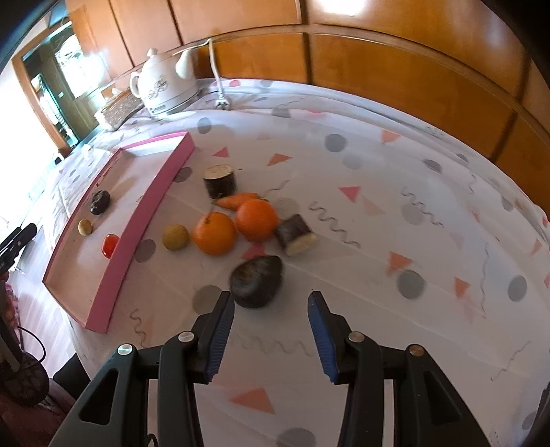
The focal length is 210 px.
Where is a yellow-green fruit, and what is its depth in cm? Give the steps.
Pixel: (175, 237)
Edges: (176, 224), (176, 251)
Size in pixels = 251 − 224 = 27 px
Real size ≈ 2.7 cm
Depth = focal length × real size ÷ size in pixels = 210 × 2.7 ÷ 27 = 21.0 cm
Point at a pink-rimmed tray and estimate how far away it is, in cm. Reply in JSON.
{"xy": [155, 193], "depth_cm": 23.4}
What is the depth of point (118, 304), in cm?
18.3
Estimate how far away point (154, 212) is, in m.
0.240
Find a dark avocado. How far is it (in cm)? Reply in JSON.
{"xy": [257, 281], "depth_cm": 15.5}
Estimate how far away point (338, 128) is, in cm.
25.6
